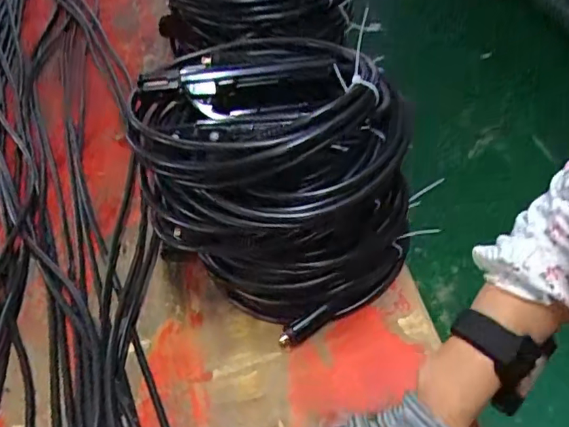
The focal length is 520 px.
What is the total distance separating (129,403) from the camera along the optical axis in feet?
1.732

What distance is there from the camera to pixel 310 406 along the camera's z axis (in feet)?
1.697

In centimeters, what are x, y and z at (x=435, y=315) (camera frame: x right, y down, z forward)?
(40.8, 27.6, 138.3)

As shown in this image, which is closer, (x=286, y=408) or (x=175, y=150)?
(x=175, y=150)

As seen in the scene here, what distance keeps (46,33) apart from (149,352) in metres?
0.819

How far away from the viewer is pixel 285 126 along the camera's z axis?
44.0cm

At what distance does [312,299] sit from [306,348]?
0.170 feet

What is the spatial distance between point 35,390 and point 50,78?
63.3cm

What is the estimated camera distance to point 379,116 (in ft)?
1.566

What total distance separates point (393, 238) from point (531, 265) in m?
0.227

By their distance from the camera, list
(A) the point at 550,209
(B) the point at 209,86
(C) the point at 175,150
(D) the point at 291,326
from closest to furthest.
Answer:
(A) the point at 550,209 < (C) the point at 175,150 < (B) the point at 209,86 < (D) the point at 291,326

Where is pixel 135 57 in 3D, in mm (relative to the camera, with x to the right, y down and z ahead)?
(-286, -301, 1016)

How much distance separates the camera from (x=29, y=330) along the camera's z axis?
0.625 meters

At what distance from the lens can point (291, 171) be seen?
0.451 m

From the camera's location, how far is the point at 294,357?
546 millimetres

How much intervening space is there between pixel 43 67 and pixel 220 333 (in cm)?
72.4

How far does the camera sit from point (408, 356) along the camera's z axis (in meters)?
0.539

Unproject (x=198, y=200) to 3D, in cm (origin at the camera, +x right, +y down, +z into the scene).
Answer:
(-7.7, -1.2, 47.0)

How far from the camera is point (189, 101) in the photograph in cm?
50.0

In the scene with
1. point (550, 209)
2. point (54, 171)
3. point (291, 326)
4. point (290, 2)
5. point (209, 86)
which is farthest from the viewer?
point (54, 171)

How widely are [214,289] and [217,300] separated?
14mm

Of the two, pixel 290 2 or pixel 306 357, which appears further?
pixel 290 2

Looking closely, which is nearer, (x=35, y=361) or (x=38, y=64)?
(x=35, y=361)
